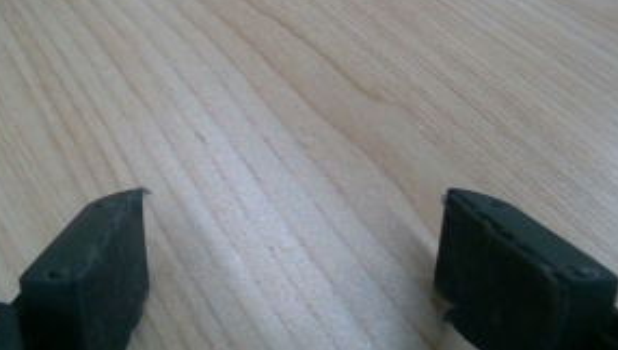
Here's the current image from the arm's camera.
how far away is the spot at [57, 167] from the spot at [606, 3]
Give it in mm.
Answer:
179 millimetres.
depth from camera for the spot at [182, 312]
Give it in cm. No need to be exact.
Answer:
10 centimetres.
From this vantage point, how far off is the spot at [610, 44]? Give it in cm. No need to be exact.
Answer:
16 centimetres.
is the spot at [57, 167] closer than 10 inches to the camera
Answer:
Yep.
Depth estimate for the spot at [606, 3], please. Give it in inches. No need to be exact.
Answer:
7 inches.
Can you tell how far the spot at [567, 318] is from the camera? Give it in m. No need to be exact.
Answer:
0.06 metres.
